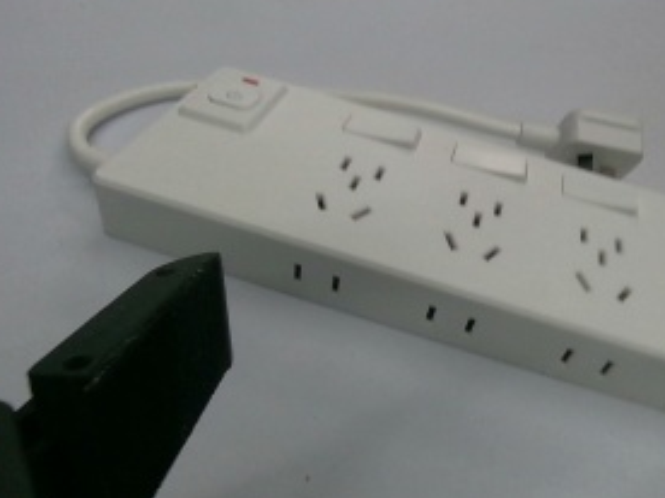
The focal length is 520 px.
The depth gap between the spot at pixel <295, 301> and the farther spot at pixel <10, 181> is 0.029 metres.
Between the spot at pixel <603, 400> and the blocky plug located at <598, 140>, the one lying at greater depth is the blocky plug located at <598, 140>.
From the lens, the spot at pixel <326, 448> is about 0.142 metres away.
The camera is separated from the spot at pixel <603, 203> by 0.185 metres.
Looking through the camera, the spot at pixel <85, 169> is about 0.201 metres away.
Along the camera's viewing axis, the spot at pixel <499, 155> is 0.201 metres out.
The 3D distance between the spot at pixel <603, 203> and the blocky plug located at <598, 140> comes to 0.037 metres.
